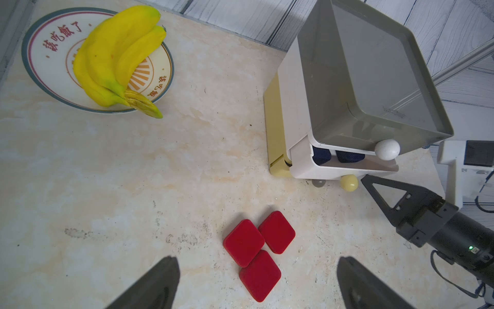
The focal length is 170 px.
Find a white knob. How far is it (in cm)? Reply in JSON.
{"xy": [386, 149], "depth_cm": 23.5}
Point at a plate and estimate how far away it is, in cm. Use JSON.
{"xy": [55, 36], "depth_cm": 27.8}
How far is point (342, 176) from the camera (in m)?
0.31
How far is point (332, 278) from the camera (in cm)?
34.8
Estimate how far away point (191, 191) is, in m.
0.30
